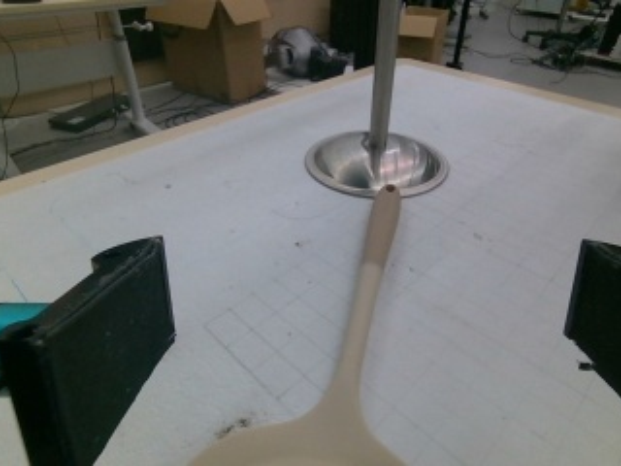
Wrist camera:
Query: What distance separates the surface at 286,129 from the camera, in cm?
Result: ~51.3 cm
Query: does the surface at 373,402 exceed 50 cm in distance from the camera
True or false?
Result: false
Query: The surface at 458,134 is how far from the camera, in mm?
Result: ~497 mm
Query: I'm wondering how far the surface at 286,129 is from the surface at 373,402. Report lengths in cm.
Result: ~36.7 cm
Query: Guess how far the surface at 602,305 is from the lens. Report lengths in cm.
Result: ~8.0 cm
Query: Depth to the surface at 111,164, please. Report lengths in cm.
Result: ~44.2 cm
